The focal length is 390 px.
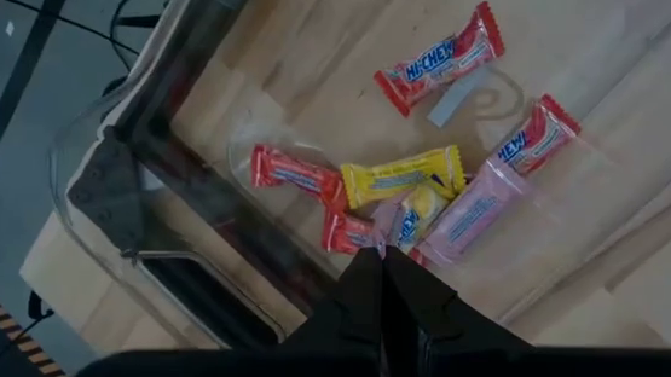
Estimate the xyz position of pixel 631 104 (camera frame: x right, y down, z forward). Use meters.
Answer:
(0.140, -0.040, 0.184)

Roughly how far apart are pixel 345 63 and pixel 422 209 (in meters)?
0.090

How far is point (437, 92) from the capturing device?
20.6 cm

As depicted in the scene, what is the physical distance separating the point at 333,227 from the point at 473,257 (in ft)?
0.261

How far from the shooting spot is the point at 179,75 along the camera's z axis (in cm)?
23.2

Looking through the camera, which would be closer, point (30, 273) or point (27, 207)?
point (30, 273)

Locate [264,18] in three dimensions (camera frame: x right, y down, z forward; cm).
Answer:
(-4.1, -9.7, 22.4)

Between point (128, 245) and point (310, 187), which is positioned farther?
point (128, 245)

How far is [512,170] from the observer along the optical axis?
0.613 ft

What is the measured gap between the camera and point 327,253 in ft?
0.772

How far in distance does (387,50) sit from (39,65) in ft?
5.166

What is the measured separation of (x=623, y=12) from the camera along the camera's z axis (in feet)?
0.589

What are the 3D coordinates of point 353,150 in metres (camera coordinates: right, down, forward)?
(0.010, -0.021, 0.223)

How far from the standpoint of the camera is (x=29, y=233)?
1474mm

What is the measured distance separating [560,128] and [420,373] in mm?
156

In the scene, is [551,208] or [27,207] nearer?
[551,208]

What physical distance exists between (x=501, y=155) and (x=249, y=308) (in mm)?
174

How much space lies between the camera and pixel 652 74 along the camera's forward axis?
0.180 meters

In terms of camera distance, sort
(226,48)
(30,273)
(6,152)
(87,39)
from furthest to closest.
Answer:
(6,152)
(87,39)
(30,273)
(226,48)

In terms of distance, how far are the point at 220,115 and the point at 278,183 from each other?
0.191ft

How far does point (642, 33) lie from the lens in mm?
179

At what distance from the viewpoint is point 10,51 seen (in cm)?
136.4

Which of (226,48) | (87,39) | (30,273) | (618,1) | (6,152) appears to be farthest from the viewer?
(6,152)
